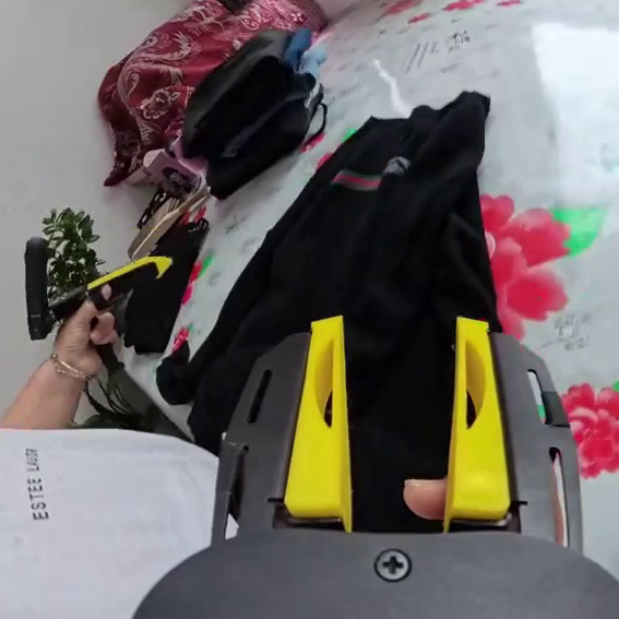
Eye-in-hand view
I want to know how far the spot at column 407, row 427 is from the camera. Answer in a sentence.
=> The distance from the camera to the spot at column 407, row 427 is 298 millimetres.
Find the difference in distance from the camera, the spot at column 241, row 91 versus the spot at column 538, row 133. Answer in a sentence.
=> From the camera, the spot at column 241, row 91 is more distant than the spot at column 538, row 133 by 337 millimetres.
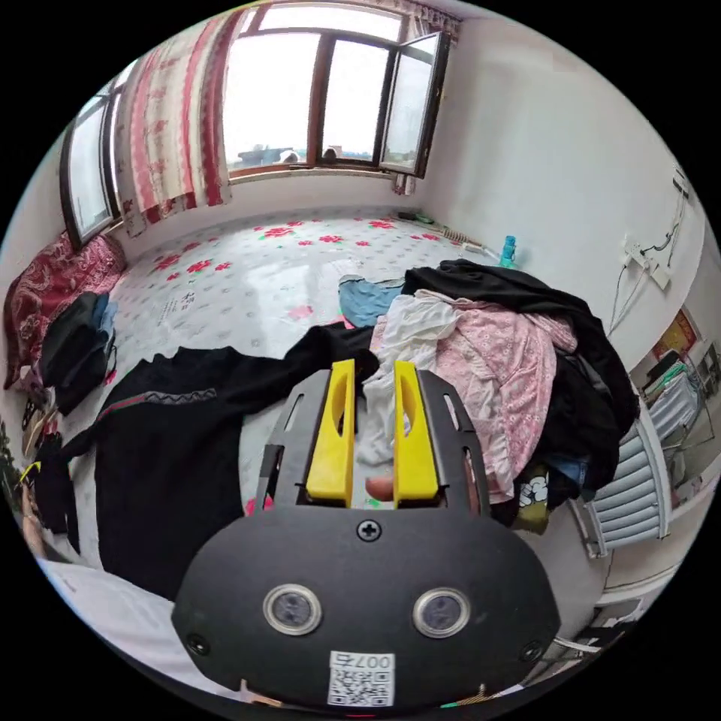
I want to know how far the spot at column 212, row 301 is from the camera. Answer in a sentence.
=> The distance from the camera to the spot at column 212, row 301 is 756 millimetres.
